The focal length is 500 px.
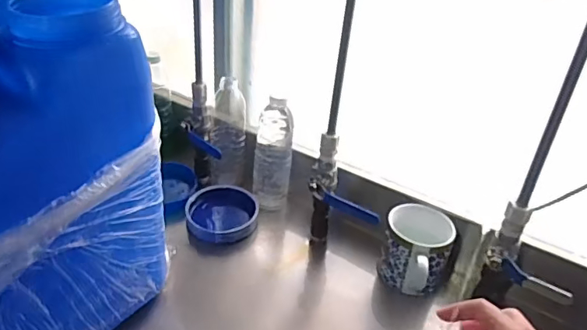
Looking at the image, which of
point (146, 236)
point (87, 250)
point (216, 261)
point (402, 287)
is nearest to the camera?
point (87, 250)

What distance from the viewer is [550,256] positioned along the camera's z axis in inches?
28.41

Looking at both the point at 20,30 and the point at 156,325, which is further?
the point at 156,325

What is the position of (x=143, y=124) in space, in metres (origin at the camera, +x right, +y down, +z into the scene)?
(-0.169, -0.045, 0.537)

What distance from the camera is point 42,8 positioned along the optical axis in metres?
0.47

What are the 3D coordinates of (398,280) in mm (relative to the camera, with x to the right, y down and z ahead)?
(142, 162, 747)

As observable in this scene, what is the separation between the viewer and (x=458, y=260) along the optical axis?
817 mm

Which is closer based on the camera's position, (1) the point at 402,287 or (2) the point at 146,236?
(2) the point at 146,236

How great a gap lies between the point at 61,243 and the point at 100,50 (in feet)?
0.66

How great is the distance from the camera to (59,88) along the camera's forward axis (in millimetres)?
449

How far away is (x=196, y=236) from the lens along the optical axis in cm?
80.9

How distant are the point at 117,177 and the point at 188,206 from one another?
1.114ft

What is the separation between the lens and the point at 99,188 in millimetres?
480

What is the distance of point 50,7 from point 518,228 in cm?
58.8

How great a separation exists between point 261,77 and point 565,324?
2.026 ft

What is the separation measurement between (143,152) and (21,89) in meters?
0.15

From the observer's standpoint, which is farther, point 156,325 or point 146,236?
point 156,325

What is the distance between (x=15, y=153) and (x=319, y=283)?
588mm

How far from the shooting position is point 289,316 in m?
0.92

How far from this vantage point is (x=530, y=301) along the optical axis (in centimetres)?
77.1

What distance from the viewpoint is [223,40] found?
941 millimetres

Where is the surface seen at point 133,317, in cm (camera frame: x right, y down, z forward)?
(-22.6, 21.0, 68.5)

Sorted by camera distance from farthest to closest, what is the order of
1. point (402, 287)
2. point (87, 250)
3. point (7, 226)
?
point (402, 287) > point (87, 250) > point (7, 226)
